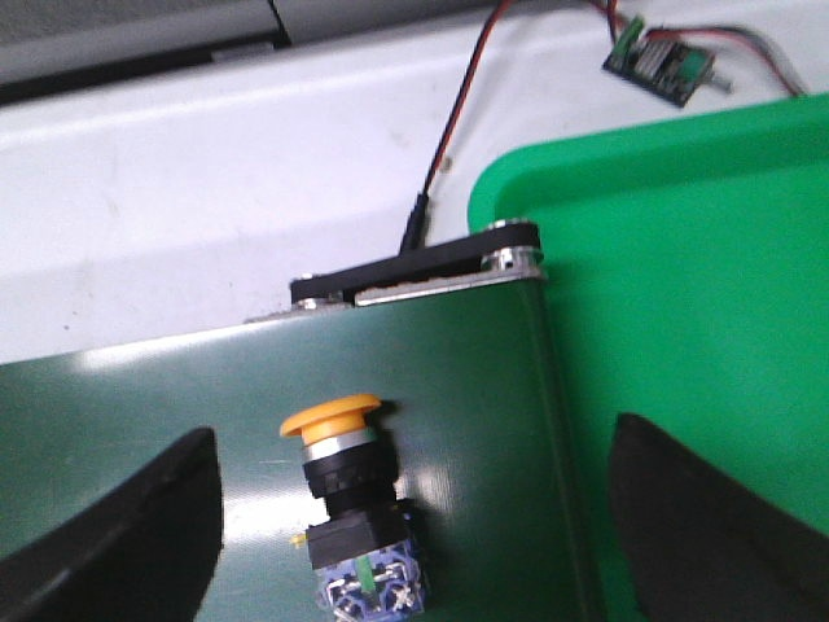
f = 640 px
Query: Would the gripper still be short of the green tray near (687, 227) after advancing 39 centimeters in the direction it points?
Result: No
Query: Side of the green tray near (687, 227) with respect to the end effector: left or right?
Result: Right
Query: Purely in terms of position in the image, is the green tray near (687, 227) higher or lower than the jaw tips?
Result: Higher
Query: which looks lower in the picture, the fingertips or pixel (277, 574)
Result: Pixel (277, 574)
